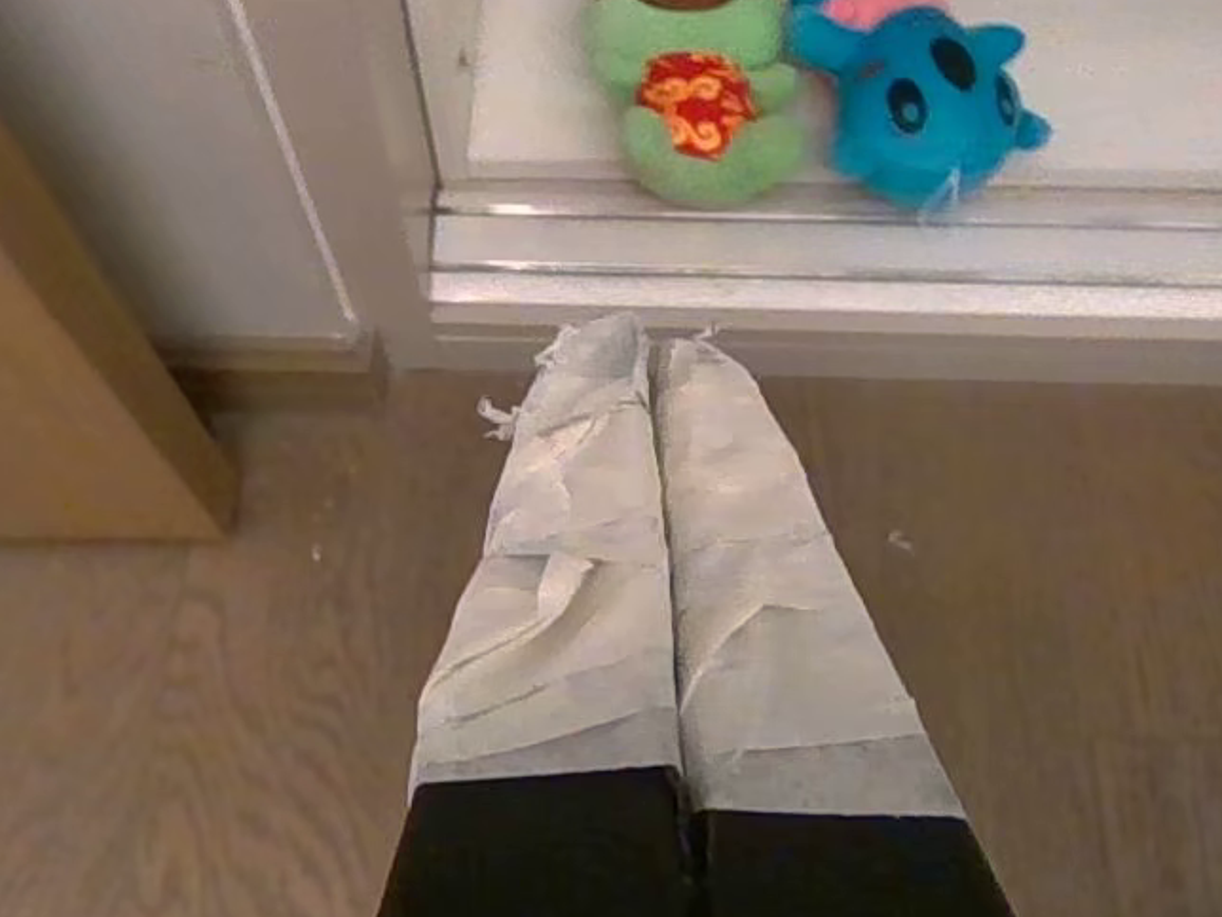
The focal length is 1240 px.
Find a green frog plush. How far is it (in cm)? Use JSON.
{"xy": [684, 14], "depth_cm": 73.4}
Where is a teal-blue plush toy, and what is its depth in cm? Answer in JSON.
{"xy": [938, 118], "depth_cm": 68.8}
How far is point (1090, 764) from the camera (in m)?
0.69
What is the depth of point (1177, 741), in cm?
69.4
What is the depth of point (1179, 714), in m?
0.70
